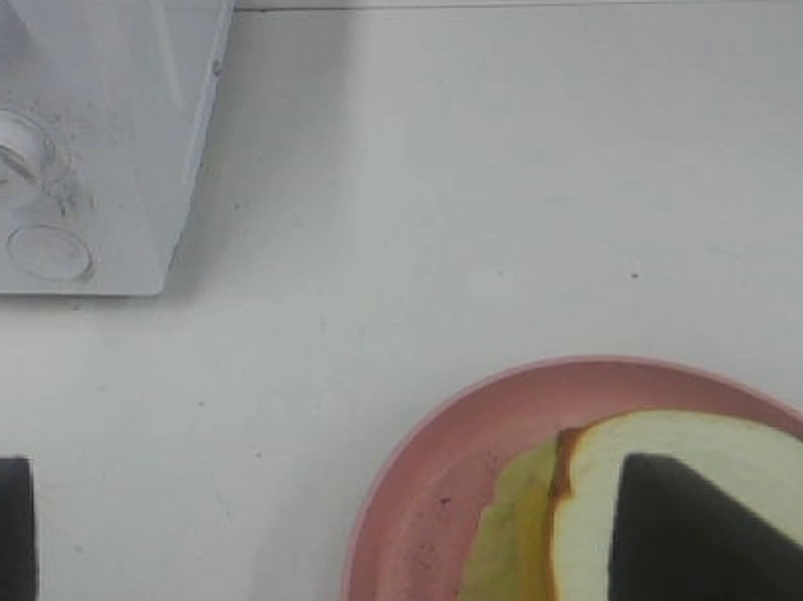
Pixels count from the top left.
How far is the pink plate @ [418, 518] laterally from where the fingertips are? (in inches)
1.6 in right
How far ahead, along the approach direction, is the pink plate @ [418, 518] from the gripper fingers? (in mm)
217 mm
